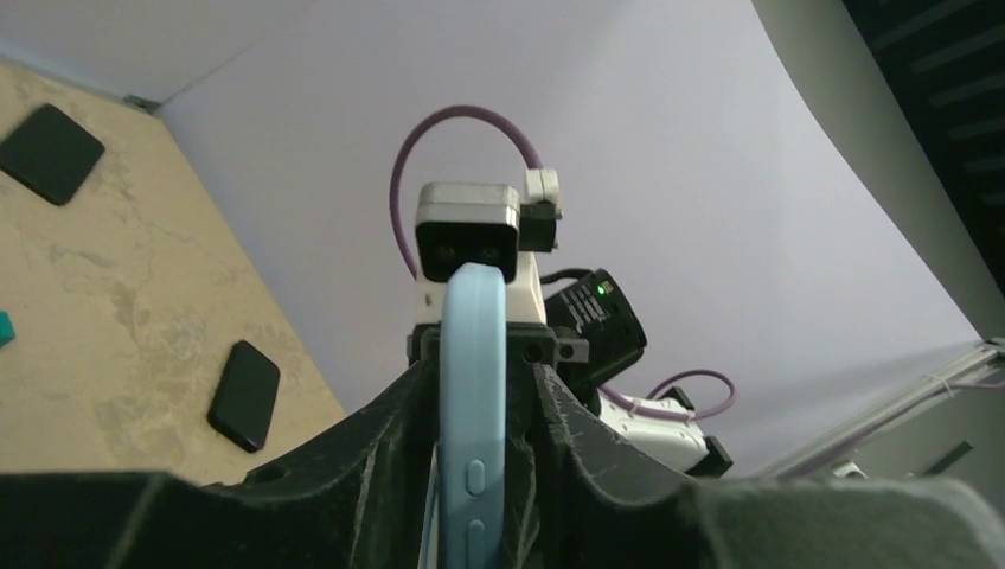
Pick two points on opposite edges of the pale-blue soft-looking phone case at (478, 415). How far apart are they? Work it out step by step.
True span ≈ 1.2 cm
Edges: (440, 415), (505, 416)
Span in pixels = √((505 − 440)² + (416 − 415)²) = 65 px
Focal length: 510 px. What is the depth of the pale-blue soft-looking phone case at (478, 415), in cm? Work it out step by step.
Distance = focal length × true span ÷ span in pixels = 510 × 1.2 ÷ 65 = 9.4 cm
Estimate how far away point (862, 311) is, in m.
0.80
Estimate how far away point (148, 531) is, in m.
0.03
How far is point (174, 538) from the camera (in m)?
0.03
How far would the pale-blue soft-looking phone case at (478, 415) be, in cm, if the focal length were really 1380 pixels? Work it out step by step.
Distance = focal length × true span ÷ span in pixels = 1380 × 1.2 ÷ 65 = 25.5 cm
